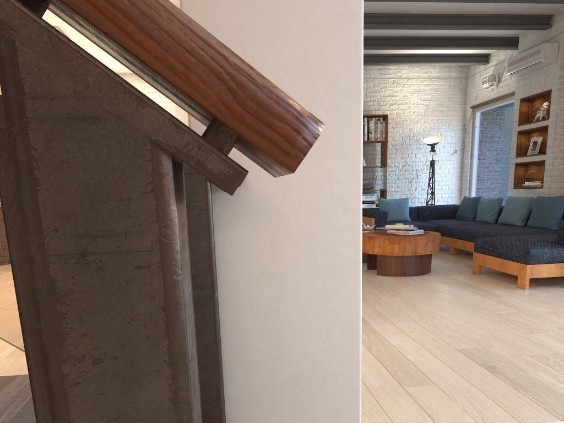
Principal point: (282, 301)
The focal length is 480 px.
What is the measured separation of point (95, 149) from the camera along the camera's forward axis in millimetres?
272

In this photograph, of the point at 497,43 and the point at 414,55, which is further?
the point at 414,55

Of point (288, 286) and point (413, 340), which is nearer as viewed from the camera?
point (288, 286)

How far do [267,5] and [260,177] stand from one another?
40 cm

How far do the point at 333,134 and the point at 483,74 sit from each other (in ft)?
27.1

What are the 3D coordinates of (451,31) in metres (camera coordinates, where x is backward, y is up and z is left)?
(-6.60, 3.71, -2.34)

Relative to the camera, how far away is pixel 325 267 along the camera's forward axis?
132cm

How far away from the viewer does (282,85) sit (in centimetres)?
120

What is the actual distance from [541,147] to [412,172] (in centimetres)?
248

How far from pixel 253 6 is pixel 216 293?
699 mm

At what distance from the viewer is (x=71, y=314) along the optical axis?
0.29m

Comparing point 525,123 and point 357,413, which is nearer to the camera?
point 357,413

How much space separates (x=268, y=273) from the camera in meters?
1.31

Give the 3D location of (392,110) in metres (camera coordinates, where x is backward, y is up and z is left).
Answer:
(-8.57, 3.39, -1.98)

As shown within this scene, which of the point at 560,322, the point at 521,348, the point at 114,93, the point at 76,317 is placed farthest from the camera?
the point at 560,322

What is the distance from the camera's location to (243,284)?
4.28 ft

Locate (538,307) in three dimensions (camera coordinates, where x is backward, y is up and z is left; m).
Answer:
(-3.91, -0.05, -2.09)

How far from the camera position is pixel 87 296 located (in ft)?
0.95

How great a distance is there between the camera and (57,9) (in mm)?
300

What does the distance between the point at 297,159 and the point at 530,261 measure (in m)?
4.79

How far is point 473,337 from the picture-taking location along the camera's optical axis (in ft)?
10.4

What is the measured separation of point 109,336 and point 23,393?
0.09 metres

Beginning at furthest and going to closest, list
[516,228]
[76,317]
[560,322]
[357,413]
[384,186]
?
[384,186], [516,228], [560,322], [357,413], [76,317]
